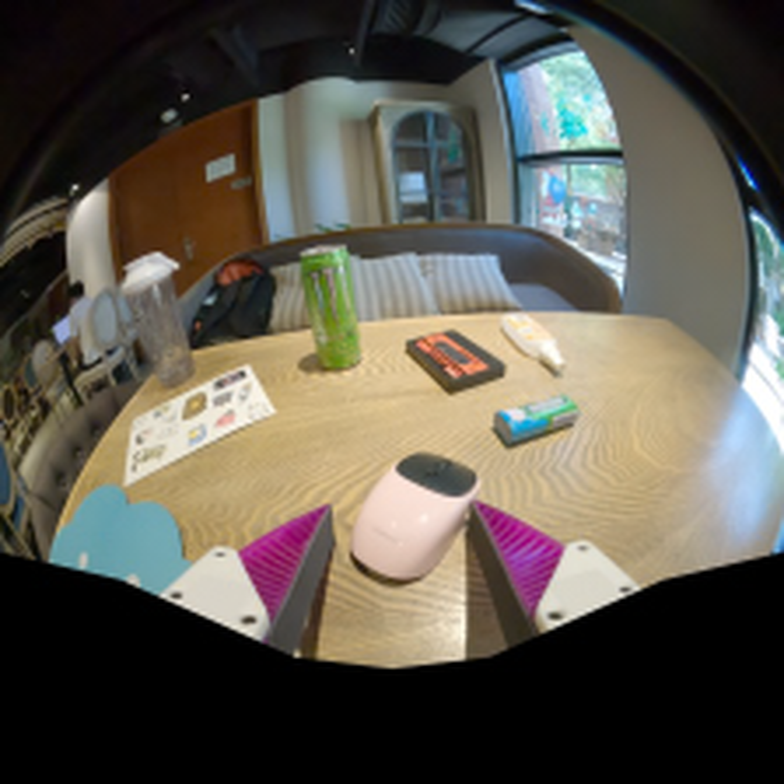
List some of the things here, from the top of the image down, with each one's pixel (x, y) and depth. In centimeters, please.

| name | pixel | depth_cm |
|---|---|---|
| glass door cabinet | [425, 152] | 194.3 |
| green drink can | [327, 281] | 32.7 |
| striped pillow | [463, 285] | 111.2 |
| striped pillow | [383, 288] | 111.2 |
| clear plastic cup | [148, 292] | 31.7 |
| black backpack | [239, 302] | 113.6 |
| striped pillow | [288, 302] | 119.0 |
| white glue bottle | [526, 334] | 40.2 |
| white sticker sheet | [232, 400] | 35.2 |
| pink computer mouse | [404, 526] | 16.2 |

